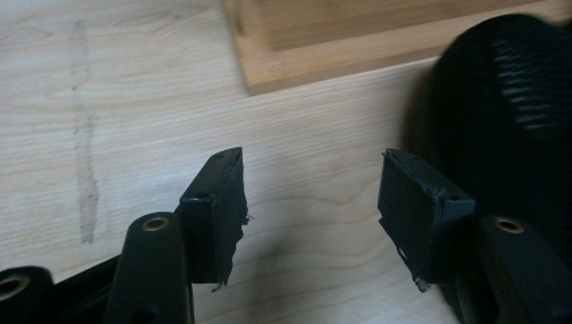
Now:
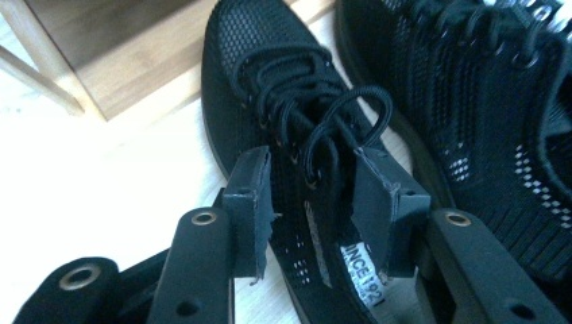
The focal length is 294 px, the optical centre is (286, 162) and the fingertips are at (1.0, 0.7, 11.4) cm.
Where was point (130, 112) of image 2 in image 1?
[301, 51]
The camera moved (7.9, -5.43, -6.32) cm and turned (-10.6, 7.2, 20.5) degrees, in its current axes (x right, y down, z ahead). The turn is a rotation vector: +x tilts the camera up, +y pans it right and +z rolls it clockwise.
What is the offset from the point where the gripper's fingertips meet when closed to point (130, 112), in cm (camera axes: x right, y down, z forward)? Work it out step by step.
In image 1: (301, 51)
Lens distortion: small
With the camera's turn undone = (301, 51) rotated by (10.6, -7.2, -20.5) degrees = (210, -8)
Parallax in y = -8 - 112 = -120 px
Pixels from centre = -8 - 162 = -170 px
Depth = (focal length * move down - pixels from centre * move ahead) / parallax = (294 * (-5.43) - (-170) * (-6.32)) / (-120) = (-1596.42 - 1074.4) / (-120) = -2670.82 / (-120) = 22.3 cm
Right of the camera = (x - centre x) * depth / focal length = (130 - 286) * 22.3 / 294 = -11.8 cm
Down from the camera = (y - centre y) * depth / focal length = (112 - 162) * 22.3 / 294 = -3.8 cm
From the fingertips = (right, down, depth) - fingertips = (-11.8, -3.8, 22.3) - (1.0, 0.7, 11.4) = (-12.8, -4.5, 10.9) cm
If I closed now, would that point be between the fingertips? no
